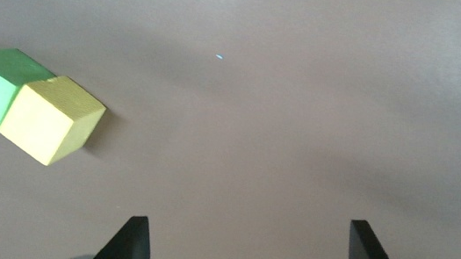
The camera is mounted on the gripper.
Input: The yellow block at (52, 118) closer than 400mm to the fingertips?
Output: Yep
Input: The green cube at (7, 80) closer than 700mm to the fingertips?
Output: Yep
